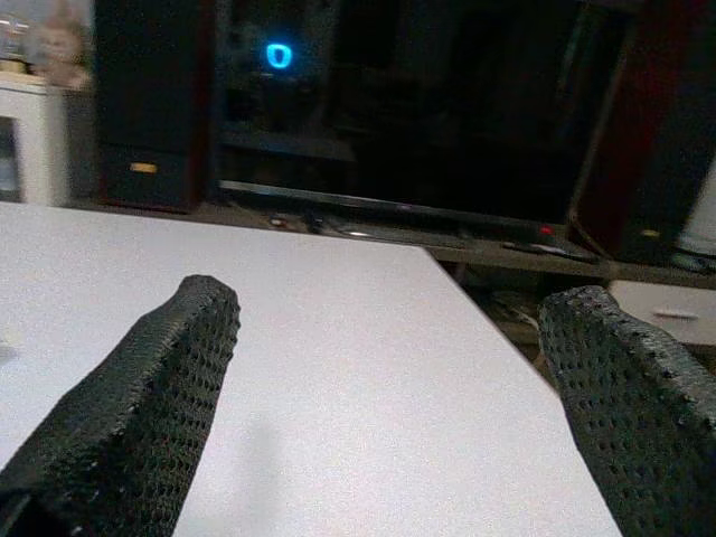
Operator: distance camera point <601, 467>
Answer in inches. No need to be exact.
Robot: Around 3 in
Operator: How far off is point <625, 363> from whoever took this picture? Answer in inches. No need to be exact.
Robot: Around 3 in
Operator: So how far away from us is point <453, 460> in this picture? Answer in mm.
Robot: Around 317 mm
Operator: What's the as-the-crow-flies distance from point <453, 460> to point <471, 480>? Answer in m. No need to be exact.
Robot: Around 0.02 m
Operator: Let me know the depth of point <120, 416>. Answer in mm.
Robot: Around 57 mm
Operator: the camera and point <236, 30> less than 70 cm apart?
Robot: No
